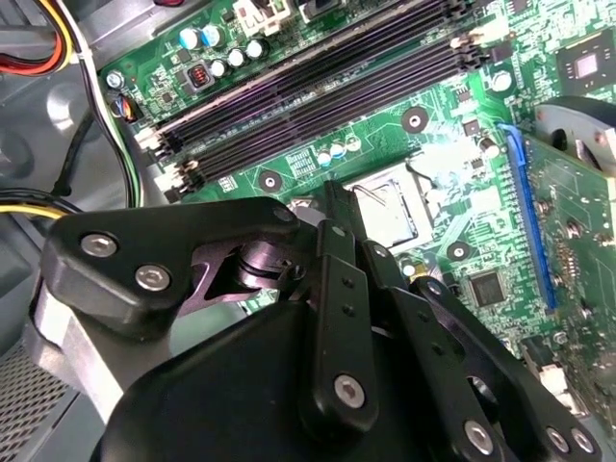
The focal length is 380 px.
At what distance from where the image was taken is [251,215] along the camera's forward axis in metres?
0.106

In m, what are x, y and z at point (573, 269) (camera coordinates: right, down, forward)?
(0.110, 0.017, 0.156)

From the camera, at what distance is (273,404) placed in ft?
0.205

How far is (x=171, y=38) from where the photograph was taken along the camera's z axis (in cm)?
16.7

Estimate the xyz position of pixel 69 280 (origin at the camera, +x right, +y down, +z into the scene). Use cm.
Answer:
(-4.2, 0.9, 6.7)

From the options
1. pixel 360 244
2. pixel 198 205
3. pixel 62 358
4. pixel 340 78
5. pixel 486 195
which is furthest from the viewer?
pixel 486 195

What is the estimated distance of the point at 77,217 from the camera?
0.075 meters

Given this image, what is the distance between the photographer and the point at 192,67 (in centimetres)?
16.5

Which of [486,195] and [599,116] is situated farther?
[486,195]

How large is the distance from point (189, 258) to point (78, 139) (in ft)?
0.527

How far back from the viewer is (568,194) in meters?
0.137

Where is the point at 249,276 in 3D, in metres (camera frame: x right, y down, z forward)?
(-0.017, 0.014, 0.112)

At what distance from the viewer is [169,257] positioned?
78 mm

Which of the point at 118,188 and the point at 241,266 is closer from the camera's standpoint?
the point at 241,266

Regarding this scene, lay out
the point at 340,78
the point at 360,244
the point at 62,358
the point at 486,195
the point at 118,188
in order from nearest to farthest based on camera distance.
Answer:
the point at 62,358 < the point at 360,244 < the point at 340,78 < the point at 486,195 < the point at 118,188

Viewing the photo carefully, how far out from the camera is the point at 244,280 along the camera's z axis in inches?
4.40

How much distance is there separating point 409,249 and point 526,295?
0.073 m

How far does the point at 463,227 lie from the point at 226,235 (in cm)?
14.4

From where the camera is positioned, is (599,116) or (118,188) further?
(118,188)

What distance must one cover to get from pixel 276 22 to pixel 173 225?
0.099 metres

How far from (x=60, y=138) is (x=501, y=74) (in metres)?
0.221

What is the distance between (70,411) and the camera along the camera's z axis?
4.64 inches

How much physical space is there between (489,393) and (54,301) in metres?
0.101
